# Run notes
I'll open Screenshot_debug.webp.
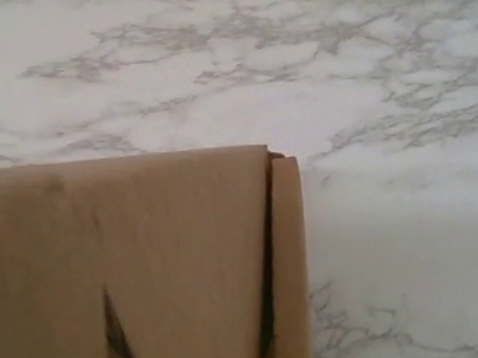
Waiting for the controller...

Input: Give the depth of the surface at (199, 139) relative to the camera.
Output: The surface at (199, 139) appears at a camera distance of 11.1 in.
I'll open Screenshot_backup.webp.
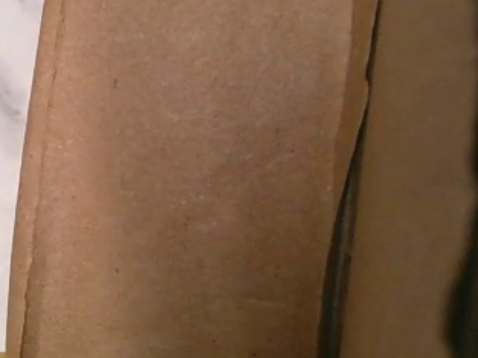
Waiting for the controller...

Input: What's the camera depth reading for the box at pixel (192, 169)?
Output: The camera sees the box at pixel (192, 169) at a depth of 3.1 in.
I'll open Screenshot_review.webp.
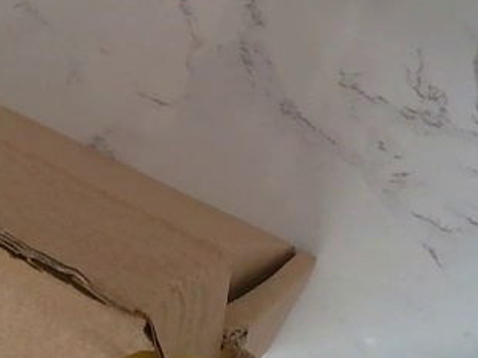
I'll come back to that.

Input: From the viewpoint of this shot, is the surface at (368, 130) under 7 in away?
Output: no
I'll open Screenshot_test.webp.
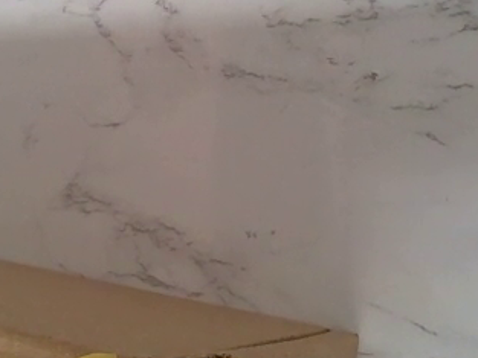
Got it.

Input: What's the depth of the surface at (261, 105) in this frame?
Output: The distance between the lens and the surface at (261, 105) is 10.2 in.
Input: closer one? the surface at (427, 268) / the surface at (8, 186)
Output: Looking at the surface at (427, 268) and the surface at (8, 186), the camera sits closer to the surface at (427, 268).
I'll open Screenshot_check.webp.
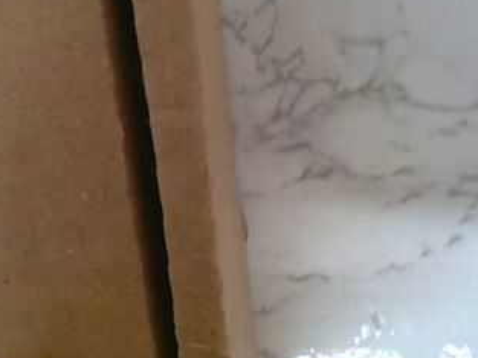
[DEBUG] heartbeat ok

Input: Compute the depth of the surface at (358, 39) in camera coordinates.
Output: Along the camera's viewing axis, the surface at (358, 39) is 4.7 in out.
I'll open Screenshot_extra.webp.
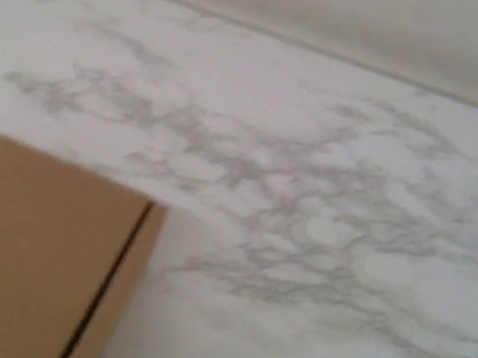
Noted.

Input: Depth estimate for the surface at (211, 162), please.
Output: From the viewpoint of this photo, the surface at (211, 162) is 16.2 in away.
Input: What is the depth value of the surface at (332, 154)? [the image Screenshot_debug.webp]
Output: The z-distance from the camera to the surface at (332, 154) is 10.3 in.
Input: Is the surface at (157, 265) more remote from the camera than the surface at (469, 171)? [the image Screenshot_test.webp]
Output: yes
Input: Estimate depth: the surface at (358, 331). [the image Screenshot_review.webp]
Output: The surface at (358, 331) is at a depth of 10.5 in.
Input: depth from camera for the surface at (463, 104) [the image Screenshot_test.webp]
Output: The surface at (463, 104) sits 9.2 in from the camera.
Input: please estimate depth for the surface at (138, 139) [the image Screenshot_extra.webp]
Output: The estimated depth of the surface at (138, 139) from the camera is 16.1 in.
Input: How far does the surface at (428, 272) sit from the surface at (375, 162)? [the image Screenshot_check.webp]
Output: The distance separating the surface at (375, 162) and the surface at (428, 272) is roughly 1.0 in.
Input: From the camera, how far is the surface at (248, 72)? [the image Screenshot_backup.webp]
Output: The distance between the lens and the surface at (248, 72) is 3.2 in.
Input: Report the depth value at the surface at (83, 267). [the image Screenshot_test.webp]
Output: The surface at (83, 267) is at a depth of 11.0 in.
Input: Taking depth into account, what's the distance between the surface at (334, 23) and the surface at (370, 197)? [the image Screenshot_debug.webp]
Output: The surface at (334, 23) and the surface at (370, 197) are 5.3 in apart.
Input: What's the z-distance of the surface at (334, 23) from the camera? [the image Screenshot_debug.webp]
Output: The camera sees the surface at (334, 23) at a depth of 13.3 in.
